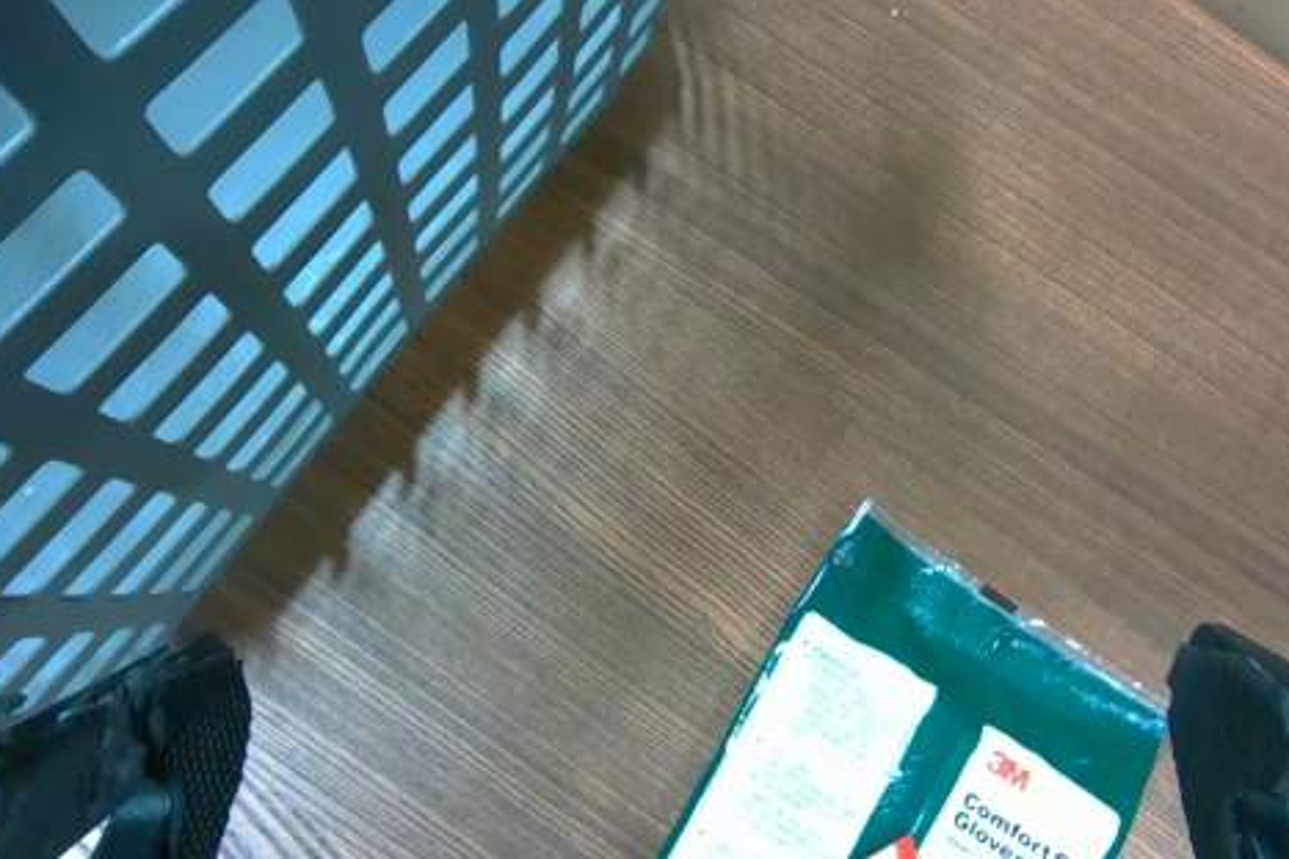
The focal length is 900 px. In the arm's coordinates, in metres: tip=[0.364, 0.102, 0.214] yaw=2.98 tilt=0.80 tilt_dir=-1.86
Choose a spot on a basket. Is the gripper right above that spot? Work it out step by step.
Basket: at (247, 142)
Spot straight below the gripper: (626, 674)
Gap right in the image ≈ -0.072 m
Gap up in the image ≈ 0.080 m
Image right, in the arm's axes = (cos(yaw), sin(yaw)) = (cos(2.98), sin(2.98)) = (-0.987, 0.161)
Image up, in the arm's axes = (-sin(yaw), cos(yaw)) = (-0.161, -0.987)
Move = gap right × image right + gap up × image up = -0.072 × (-0.987, 0.161) + 0.080 × (-0.161, -0.987) = (0.058, -0.091) m
New position = tip + move = (0.364, 0.102) + (0.058, -0.091) = (0.422, 0.011) m
Length of the move = √(0.058² + (-0.091)²) = 0.108 m
Lined up (within 0.02 m)? 0.108 ≥ 0.02, so no
